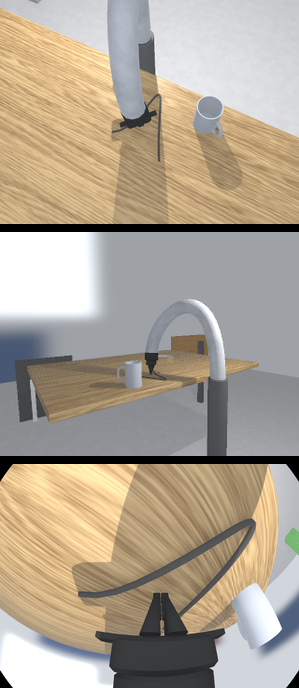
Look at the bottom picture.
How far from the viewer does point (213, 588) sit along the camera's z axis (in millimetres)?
129

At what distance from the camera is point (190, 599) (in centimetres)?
14.1

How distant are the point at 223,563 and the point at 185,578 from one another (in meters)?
0.046

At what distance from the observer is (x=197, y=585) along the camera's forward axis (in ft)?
0.394

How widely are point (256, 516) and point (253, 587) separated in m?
0.141

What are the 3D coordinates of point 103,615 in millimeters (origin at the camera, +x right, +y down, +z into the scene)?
(-71, 62, 153)

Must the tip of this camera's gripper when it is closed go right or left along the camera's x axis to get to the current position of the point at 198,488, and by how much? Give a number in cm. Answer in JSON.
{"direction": "right", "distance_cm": 2.0}

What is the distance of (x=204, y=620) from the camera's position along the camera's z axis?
0.725 feet

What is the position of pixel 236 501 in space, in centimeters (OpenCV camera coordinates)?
(6.9, -5.9, 5.3)

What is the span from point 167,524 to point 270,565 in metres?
0.219

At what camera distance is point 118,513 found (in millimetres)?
60

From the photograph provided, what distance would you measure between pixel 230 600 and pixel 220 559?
0.416 feet

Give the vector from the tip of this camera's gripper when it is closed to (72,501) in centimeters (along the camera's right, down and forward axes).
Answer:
(-6.2, -6.9, -7.0)

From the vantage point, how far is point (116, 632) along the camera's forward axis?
0.219 m

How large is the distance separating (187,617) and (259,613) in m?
0.137

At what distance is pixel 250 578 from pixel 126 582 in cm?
19.1

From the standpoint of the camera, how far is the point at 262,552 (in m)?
0.091

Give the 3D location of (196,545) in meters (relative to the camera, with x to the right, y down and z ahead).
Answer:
(0.039, -0.025, 0.082)

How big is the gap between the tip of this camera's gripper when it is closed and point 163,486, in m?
0.100

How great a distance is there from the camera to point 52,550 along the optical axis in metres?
0.069

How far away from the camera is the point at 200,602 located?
15.3cm
